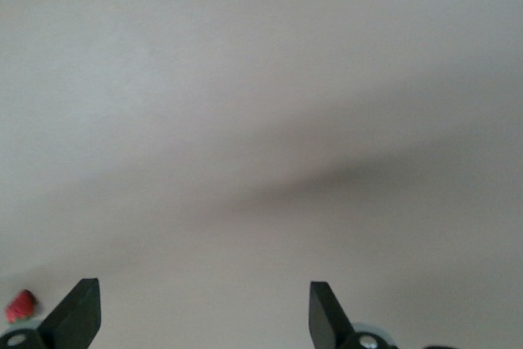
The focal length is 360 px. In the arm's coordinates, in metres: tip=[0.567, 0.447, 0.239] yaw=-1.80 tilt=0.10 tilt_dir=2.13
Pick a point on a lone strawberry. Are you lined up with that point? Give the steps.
Lone strawberry: pixel (20, 306)
Going straight down, the gripper lands at: (234, 171)
Gap right in the image: about -0.264 m
Gap up in the image: about -0.170 m
Image right, in the arm's axes = (cos(yaw), sin(yaw)) = (cos(-1.80), sin(-1.80)) = (-0.227, -0.974)
Image up, in the arm's axes = (-sin(yaw), cos(yaw)) = (0.974, -0.227)
Move = gap right * image right + gap up * image up = -0.264 * (-0.227, -0.974) + (-0.170) * (0.974, -0.227) = (-0.106, 0.296) m
New position = tip + move = (0.567, 0.447) + (-0.106, 0.296) = (0.461, 0.743) m
Distance to move = sqrt((-0.106)^2 + 0.296^2) = 0.314 m
Lined up (within 0.02 m)? 0.314 >= 0.02, so no
